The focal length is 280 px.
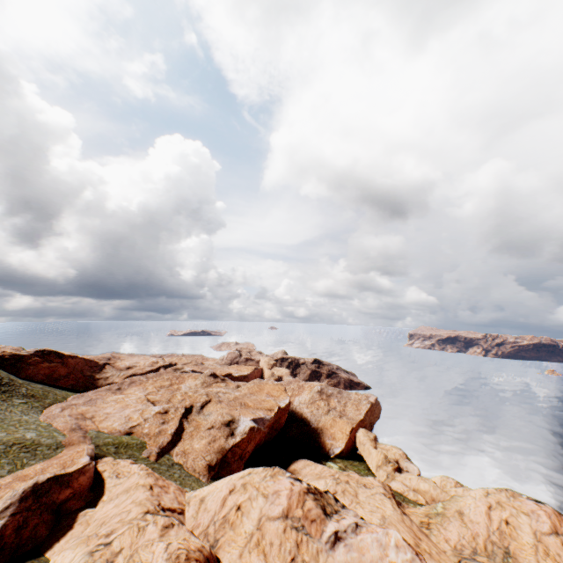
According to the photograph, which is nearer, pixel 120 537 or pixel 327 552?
pixel 120 537

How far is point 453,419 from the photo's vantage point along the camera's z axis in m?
74.9

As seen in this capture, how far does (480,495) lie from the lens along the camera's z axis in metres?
29.6

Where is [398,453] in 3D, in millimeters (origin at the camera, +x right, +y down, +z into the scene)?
(20364, 29821, 48812)

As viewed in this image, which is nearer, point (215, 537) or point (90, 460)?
point (215, 537)

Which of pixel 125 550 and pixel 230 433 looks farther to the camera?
pixel 230 433

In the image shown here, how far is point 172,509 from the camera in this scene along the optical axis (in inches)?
872

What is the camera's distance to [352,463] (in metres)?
49.1

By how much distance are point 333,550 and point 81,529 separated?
17.8 meters

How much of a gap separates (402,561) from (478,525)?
14.2m

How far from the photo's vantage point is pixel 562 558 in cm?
2391

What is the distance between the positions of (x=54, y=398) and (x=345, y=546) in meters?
51.2

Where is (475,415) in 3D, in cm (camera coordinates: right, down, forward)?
(5392, 3729, 7825)

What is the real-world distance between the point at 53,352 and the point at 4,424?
30.2m

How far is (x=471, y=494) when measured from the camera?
30.5 metres

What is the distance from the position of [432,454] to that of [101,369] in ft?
259

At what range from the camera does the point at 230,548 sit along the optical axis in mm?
19375

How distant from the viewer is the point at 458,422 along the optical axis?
72750 millimetres

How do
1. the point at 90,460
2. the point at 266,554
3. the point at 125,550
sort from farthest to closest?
the point at 90,460, the point at 266,554, the point at 125,550

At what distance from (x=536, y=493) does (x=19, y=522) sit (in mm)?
65984

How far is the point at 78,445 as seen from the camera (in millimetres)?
31156

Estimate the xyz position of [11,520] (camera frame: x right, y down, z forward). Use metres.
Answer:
(-17.20, 15.23, 17.95)

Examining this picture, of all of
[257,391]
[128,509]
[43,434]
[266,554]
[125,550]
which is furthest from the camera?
[257,391]
